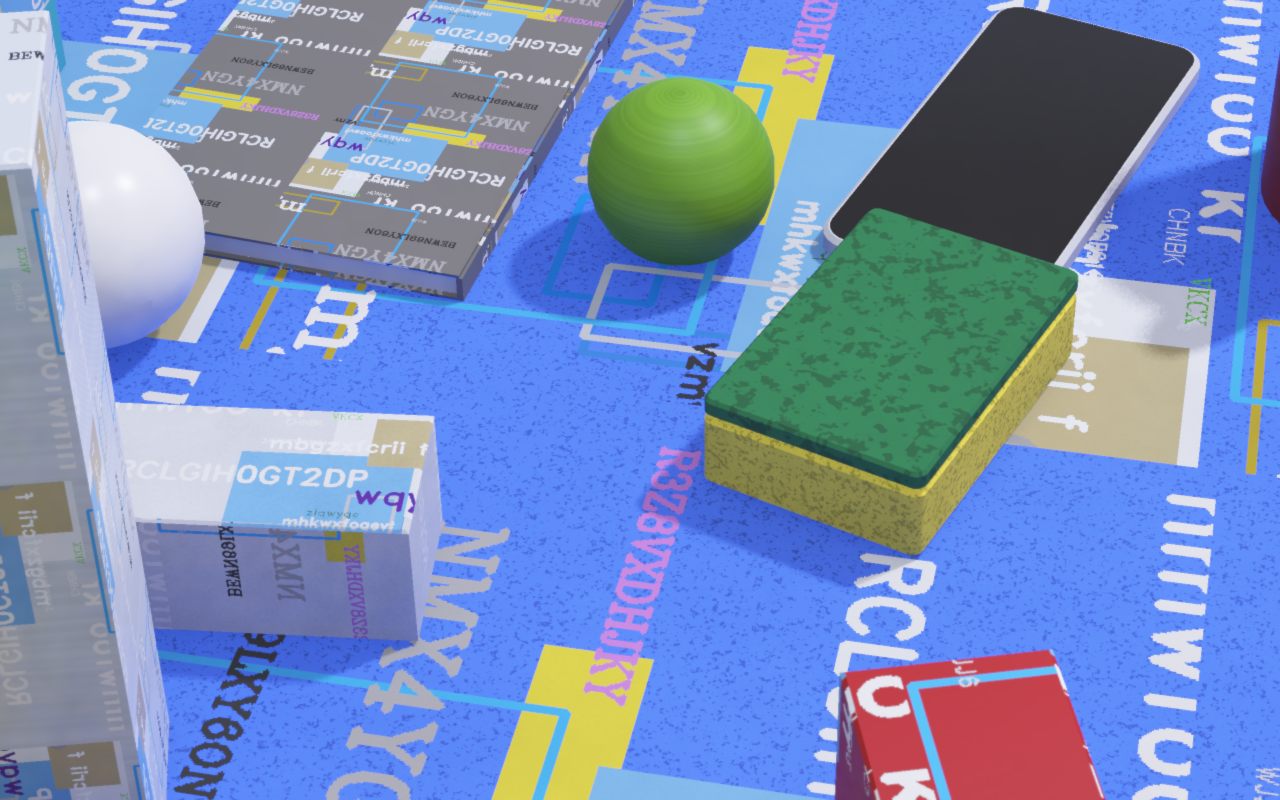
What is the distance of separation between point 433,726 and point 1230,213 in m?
0.321

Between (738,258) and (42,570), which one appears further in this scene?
(738,258)

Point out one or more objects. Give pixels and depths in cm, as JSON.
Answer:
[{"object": "phone", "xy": [1027, 135], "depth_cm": 92.6}, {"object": "sponge", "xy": [890, 379], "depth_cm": 79.6}]

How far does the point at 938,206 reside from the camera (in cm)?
89.7

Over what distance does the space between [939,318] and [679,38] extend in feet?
0.691

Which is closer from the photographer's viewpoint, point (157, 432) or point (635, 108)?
point (157, 432)

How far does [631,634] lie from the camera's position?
2.509ft

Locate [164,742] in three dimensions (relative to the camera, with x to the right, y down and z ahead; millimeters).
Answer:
(-119, 86, 727)

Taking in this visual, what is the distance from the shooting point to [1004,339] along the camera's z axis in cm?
80.9

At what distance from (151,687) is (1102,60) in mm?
412

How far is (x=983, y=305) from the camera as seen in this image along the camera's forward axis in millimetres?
821

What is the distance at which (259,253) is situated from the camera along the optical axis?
2.927 ft

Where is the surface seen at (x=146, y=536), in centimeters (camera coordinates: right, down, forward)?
(-12.7, 3.5, 74.7)

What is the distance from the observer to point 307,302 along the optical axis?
0.878 meters

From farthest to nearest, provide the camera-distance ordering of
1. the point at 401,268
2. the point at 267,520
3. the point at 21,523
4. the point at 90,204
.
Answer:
the point at 401,268 → the point at 90,204 → the point at 267,520 → the point at 21,523

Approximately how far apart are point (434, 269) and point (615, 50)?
0.145 metres

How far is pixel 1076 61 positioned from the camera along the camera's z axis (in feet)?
3.144

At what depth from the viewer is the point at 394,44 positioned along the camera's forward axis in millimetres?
970
